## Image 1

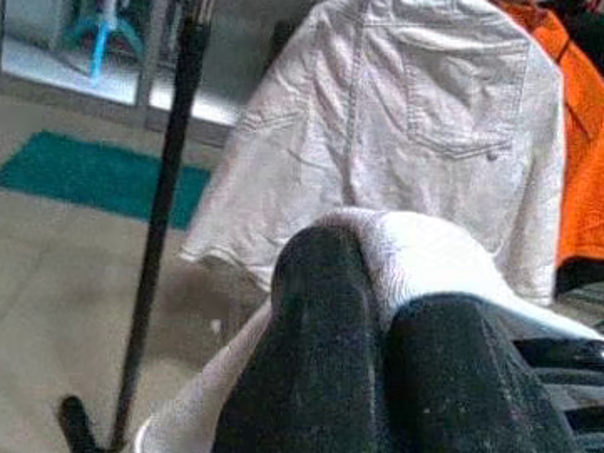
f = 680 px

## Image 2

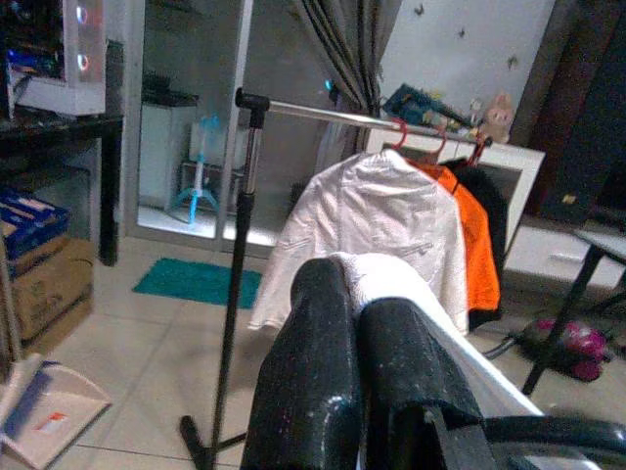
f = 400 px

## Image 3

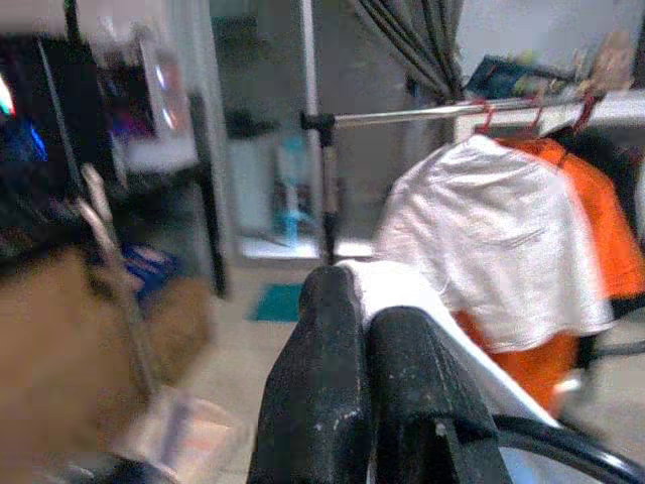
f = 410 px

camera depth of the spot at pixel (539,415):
0.118 m
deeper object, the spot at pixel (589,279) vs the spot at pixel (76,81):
the spot at pixel (76,81)
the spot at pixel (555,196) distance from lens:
0.775 m
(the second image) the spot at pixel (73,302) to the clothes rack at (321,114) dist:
1.072 m
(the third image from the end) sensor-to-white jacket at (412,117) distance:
0.874 m
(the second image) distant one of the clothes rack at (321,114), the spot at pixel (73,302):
the spot at pixel (73,302)
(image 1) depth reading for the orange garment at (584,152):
0.885 m
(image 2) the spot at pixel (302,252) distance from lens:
0.930 m
